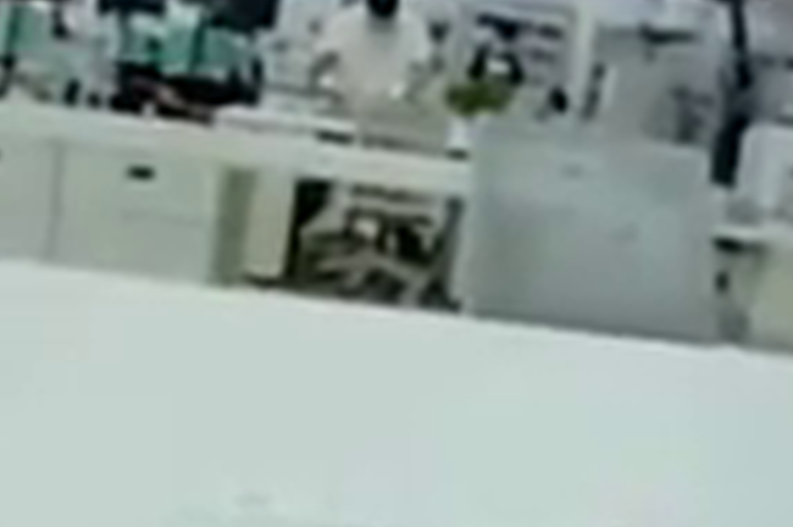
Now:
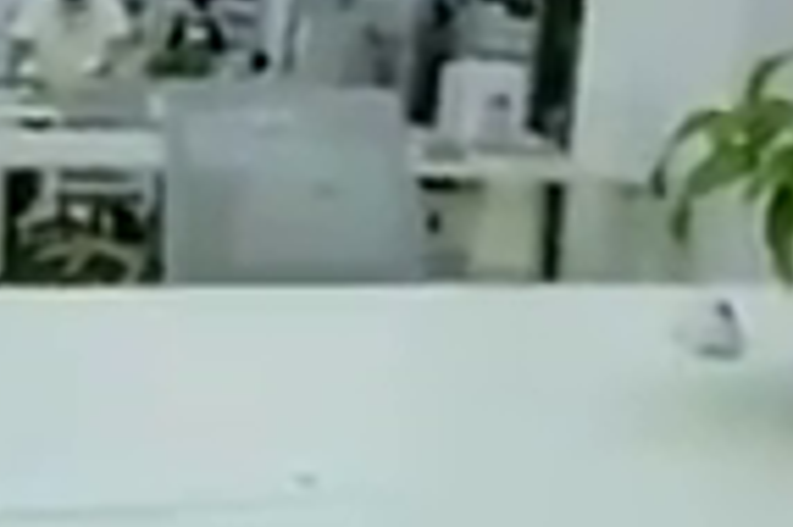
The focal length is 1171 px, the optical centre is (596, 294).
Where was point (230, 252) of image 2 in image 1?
[523, 288]
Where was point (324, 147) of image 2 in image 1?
[625, 195]
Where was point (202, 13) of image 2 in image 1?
[505, 47]
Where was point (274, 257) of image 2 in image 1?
[567, 299]
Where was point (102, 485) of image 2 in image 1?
[412, 510]
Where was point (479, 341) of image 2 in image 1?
[776, 411]
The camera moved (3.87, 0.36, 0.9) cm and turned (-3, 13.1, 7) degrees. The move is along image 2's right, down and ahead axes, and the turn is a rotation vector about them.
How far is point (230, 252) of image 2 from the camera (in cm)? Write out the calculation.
In image 1: (523, 288)
Lens distortion: too large to triangulate
Estimated depth ≈ 178.7 cm
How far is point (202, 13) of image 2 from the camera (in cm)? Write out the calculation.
In image 1: (505, 47)
Lens distortion: too large to triangulate
Estimated depth ≈ 505.1 cm
